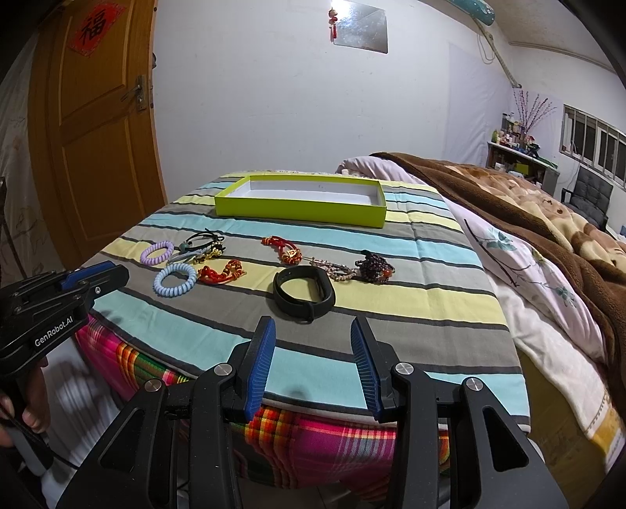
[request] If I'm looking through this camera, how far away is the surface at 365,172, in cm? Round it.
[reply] 79 cm
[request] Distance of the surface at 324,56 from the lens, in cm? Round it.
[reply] 107 cm
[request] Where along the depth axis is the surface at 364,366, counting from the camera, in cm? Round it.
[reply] 9 cm
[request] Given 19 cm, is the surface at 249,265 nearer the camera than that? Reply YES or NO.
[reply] NO
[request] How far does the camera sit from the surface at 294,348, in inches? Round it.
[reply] 7 in
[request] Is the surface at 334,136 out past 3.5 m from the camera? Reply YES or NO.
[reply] NO
